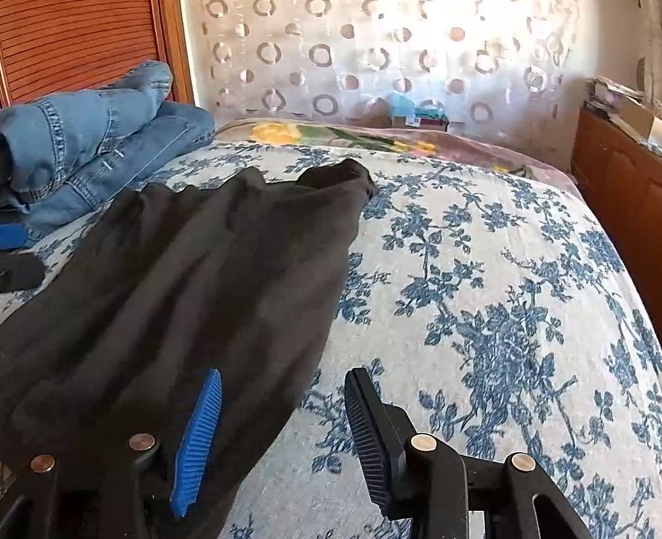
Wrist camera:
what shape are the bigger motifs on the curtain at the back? round rings
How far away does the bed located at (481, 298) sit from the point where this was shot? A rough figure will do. Approx. 20 centimetres.
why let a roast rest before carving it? Resting helps the meat hold on to its juices when it's cut.
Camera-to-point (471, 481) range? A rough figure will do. Approx. 7 centimetres.
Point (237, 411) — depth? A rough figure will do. Approx. 13 centimetres.
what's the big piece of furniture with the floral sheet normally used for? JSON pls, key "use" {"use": "sleeping"}
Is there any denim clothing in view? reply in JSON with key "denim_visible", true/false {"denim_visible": true}
